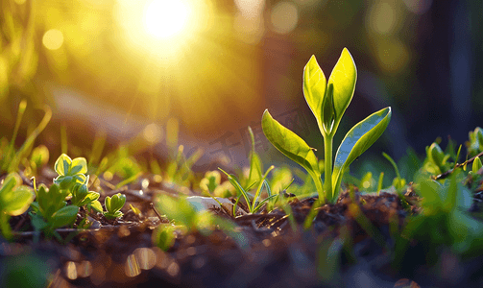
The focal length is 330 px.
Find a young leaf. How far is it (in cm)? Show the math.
Pixel: (358, 143)
Edges: (328, 196), (388, 107)
Apparent size = √((388 - 328)² + (196 - 107)²) = 107 px
True size ≈ 5.5 cm
Depth = focal length × true size / apparent size = 330 × 5.5 / 107 = 17.0 cm
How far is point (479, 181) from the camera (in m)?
0.151
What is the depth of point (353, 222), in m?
0.129
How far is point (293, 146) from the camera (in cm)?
16.8
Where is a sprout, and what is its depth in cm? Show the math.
Pixel: (327, 125)
Edges: (320, 200), (345, 48)
Apparent size = √((345 - 320)² + (200 - 48)²) = 154 px
True size ≈ 7.7 cm
Depth = focal length × true size / apparent size = 330 × 7.7 / 154 = 16.5 cm
